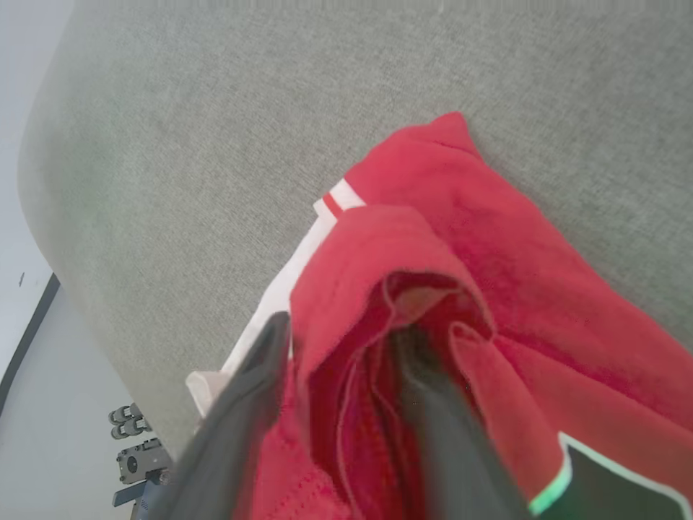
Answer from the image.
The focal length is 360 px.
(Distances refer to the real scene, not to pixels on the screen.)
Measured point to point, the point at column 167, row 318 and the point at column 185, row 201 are 3 in apart.
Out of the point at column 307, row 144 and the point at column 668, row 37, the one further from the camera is the point at column 307, row 144.
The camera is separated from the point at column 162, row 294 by 9 in.
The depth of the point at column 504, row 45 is 5 in.
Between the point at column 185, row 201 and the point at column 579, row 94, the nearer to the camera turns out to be the point at column 579, row 94.
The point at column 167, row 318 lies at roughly 9 in from the camera.
